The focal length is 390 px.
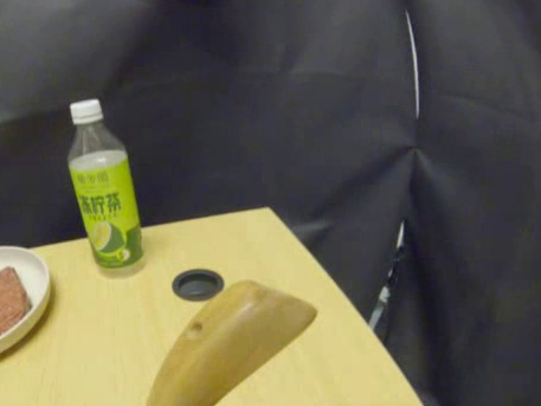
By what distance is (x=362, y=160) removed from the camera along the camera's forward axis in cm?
75.6

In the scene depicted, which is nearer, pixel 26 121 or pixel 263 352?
pixel 263 352

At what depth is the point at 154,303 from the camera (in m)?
0.35

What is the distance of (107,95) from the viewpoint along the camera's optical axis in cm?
52.8

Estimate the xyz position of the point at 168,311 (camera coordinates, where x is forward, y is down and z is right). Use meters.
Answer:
(0.338, 0.118, -0.095)

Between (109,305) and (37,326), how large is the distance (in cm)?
7.9

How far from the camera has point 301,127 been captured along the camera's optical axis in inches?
26.88

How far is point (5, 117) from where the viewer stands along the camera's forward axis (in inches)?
18.19

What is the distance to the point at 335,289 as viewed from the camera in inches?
15.05

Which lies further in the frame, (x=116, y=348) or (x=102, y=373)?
(x=116, y=348)

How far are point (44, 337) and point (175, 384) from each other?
0.27 m

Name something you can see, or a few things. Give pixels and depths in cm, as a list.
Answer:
- wooden spoon [186, 377]: 10.1 cm
- green drink bottle [103, 193]: 34.3 cm
- wooden table [115, 341]: 29.4 cm

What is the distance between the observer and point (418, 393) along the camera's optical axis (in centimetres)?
81.1

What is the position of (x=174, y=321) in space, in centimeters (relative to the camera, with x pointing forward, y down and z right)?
(32.5, 12.4, -8.5)

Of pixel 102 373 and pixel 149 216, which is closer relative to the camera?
pixel 102 373

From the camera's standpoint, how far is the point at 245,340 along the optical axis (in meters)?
0.10

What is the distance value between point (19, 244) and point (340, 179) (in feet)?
2.01

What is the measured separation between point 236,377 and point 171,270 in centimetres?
31.8
